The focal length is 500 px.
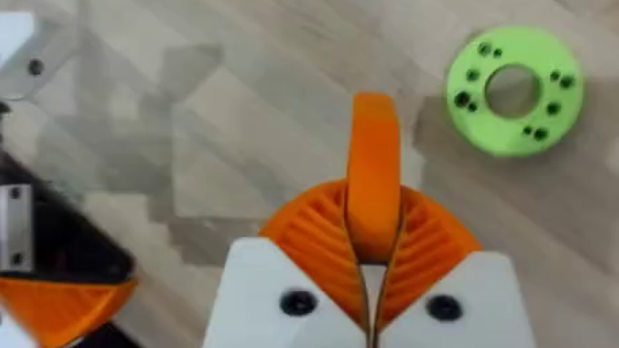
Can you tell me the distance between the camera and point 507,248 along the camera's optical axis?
1.165ft

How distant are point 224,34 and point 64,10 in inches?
6.32

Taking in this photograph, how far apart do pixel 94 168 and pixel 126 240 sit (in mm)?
73

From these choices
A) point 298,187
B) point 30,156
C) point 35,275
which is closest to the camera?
point 35,275

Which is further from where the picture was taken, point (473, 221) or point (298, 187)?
point (298, 187)

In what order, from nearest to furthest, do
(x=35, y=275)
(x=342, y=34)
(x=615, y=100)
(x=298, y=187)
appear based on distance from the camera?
(x=35, y=275) < (x=615, y=100) < (x=342, y=34) < (x=298, y=187)

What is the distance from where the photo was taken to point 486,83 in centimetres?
33.4

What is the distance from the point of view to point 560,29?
326mm

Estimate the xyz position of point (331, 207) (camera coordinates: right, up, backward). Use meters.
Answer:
(0.008, -0.012, -0.178)

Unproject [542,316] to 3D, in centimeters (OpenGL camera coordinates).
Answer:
(17.2, -10.6, -35.2)

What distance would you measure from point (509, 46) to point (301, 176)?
7.36 inches

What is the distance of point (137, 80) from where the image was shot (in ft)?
1.475

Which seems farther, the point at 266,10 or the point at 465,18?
the point at 266,10

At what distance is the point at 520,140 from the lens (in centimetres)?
32.3

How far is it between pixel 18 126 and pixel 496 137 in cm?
44.1

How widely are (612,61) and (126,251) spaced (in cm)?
43.3

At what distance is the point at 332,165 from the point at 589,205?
19.2cm

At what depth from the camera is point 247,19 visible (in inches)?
15.98

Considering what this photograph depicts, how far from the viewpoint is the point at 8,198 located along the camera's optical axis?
31.5 cm

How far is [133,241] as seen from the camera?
0.475 metres

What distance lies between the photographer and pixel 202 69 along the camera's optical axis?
0.426m

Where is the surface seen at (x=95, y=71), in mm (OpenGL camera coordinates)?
(-190, 92, -464)
